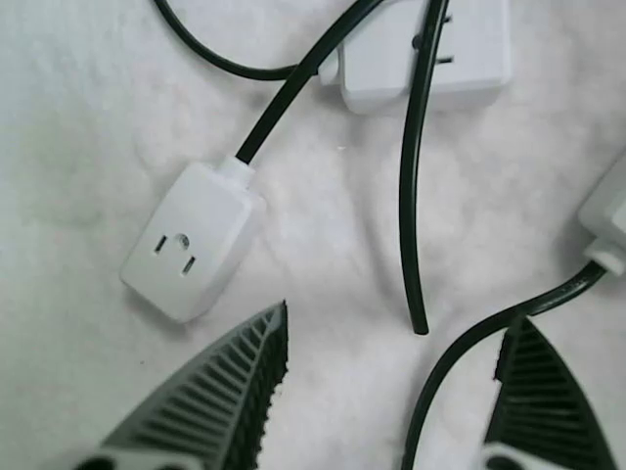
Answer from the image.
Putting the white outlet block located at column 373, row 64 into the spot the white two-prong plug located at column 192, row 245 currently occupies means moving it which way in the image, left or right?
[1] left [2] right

[1] left

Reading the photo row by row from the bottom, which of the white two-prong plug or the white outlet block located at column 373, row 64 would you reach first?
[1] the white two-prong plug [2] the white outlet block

[1] the white two-prong plug

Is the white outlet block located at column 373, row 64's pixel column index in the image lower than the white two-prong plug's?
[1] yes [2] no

[2] no

